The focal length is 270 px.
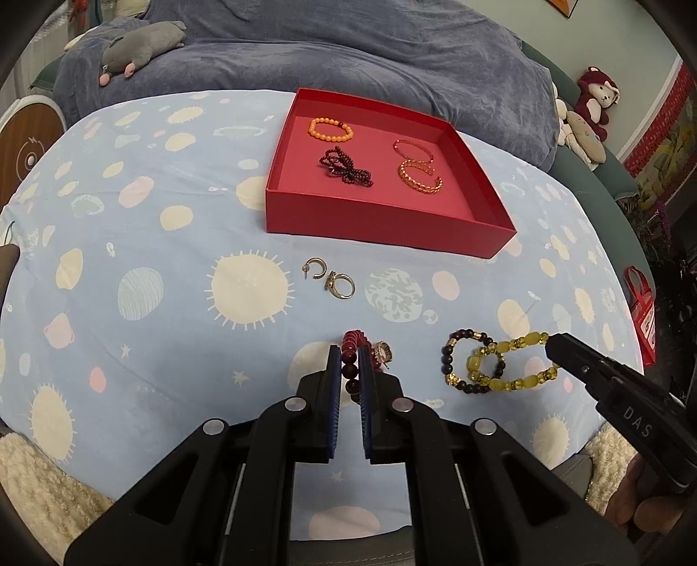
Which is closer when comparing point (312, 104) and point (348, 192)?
point (348, 192)

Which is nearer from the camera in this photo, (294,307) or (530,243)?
(294,307)

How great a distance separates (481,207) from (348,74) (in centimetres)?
71.8

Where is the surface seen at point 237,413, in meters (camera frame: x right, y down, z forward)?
(-0.072, 0.084, 0.147)

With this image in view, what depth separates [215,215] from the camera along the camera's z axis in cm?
21.9

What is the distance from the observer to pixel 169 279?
17.8 cm

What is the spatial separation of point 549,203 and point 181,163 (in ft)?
2.081

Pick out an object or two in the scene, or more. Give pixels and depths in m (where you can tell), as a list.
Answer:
- red box [384,222]: 0.217 m
- small gold ring [382,352]
- gold hoop earring [315,268]
- orange bead bracelet [329,129]
- dark red bead bracelet [350,370]

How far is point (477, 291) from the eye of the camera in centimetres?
24.5

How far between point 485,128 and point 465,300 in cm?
93.5

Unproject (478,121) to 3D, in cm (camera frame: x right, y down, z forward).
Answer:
(48.5, -61.0, 79.1)

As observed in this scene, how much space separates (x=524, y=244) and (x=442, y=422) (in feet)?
1.106

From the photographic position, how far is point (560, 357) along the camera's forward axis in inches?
5.10

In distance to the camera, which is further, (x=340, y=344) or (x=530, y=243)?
(x=530, y=243)

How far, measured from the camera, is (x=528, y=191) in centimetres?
41.3

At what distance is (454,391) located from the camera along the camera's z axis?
188mm

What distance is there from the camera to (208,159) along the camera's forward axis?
255 millimetres

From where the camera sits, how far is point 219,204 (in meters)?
0.226
